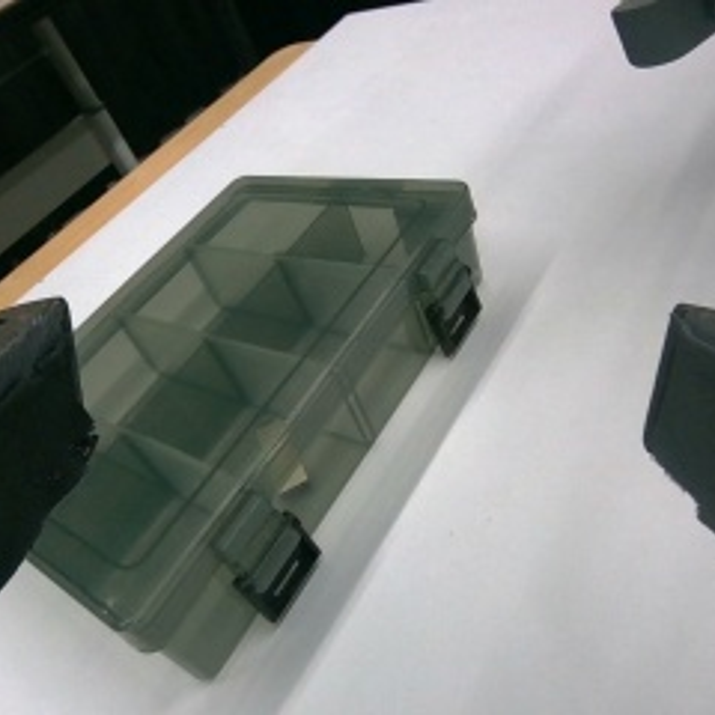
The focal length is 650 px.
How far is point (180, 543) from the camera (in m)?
0.177
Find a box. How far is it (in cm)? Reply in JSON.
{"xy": [254, 350], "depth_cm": 23.2}
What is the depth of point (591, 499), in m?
0.194
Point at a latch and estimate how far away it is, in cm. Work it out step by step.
Position in the image: (263, 543)
Edges: (236, 584), (297, 522)
Size in pixels = sqrt((297 - 236)**2 + (584 - 522)**2) = 87 px
True size ~ 2.4 cm
Distance = focal length * true size / size in pixels = 650 * 2.4 / 87 = 17.9 cm
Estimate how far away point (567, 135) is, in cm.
33.9
